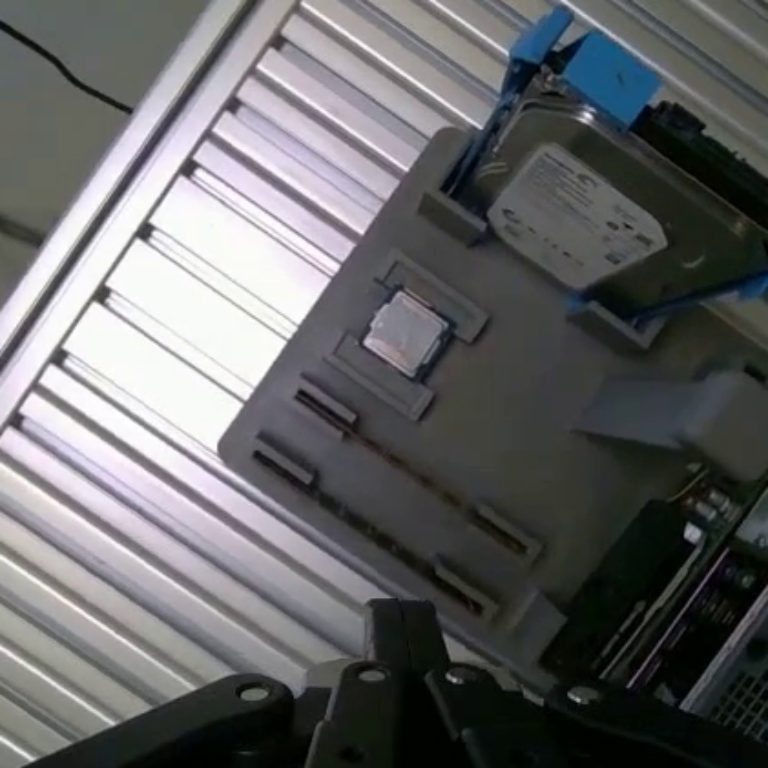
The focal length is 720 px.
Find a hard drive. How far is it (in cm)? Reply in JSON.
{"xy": [586, 219], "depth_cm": 27.7}
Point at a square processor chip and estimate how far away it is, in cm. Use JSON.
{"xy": [404, 336], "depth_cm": 35.2}
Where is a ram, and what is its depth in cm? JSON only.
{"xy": [648, 593], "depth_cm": 29.6}
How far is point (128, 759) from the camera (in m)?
0.088
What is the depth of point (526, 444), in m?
0.365
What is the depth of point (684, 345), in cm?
36.7
